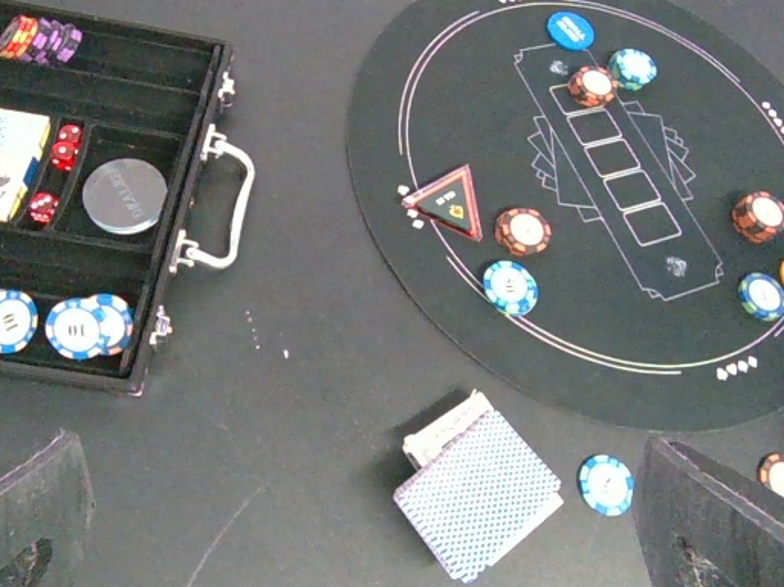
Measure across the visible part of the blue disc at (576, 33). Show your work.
Actual size ~ 5.1 cm
Edge pixels: (548, 20), (593, 42)
Apparent size = sqrt((593 - 548)**2 + (42 - 20)**2) = 50 px
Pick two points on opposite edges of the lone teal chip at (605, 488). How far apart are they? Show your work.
Actual size ~ 4.1 cm
Edge pixels: (605, 454), (605, 515)
Apparent size = 515 - 454 = 61 px
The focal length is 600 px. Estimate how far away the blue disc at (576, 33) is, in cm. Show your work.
Depth = focal length * actual size / apparent size = 600 * 5.1 / 50 = 61.2 cm
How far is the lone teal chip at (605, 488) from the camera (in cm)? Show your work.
Depth = focal length * actual size / apparent size = 600 * 4.1 / 61 = 40.3 cm
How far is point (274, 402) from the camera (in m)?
0.413
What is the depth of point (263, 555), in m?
0.372
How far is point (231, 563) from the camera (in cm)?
36.8
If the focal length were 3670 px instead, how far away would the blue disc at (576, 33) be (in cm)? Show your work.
Depth = focal length * actual size / apparent size = 3670 * 5.1 / 50 = 374.3 cm
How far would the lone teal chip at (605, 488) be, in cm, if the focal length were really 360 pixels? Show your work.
Depth = focal length * actual size / apparent size = 360 * 4.1 / 61 = 24.2 cm
